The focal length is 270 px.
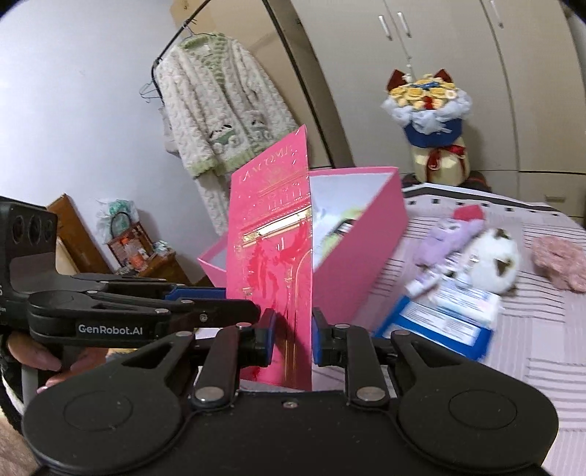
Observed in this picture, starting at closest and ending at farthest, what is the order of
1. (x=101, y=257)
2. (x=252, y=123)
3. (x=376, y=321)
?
(x=376, y=321)
(x=252, y=123)
(x=101, y=257)

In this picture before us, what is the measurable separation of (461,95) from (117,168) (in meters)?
1.610

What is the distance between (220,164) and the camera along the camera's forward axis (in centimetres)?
107.1

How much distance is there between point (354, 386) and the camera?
5.9 cm

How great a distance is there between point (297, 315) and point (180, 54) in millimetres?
1197

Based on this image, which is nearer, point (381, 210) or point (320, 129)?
point (381, 210)

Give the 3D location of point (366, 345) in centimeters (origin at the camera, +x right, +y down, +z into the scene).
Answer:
(2.4, 2.9, 8.1)

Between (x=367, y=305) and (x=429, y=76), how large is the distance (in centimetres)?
73.4

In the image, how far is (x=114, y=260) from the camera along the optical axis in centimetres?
131.4

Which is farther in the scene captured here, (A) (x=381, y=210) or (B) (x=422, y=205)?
(B) (x=422, y=205)

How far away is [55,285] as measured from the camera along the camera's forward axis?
127 mm

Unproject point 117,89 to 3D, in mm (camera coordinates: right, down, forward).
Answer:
(-985, -943, 1119)

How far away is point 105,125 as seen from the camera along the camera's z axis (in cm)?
113.8

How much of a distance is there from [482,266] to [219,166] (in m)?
1.038

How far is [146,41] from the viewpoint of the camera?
1127 millimetres

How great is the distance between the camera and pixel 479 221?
1.044ft

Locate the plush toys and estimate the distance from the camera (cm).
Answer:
[473,249], 27.2 cm

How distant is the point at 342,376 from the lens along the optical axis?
278 millimetres

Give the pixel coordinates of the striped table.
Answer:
(531, 348)
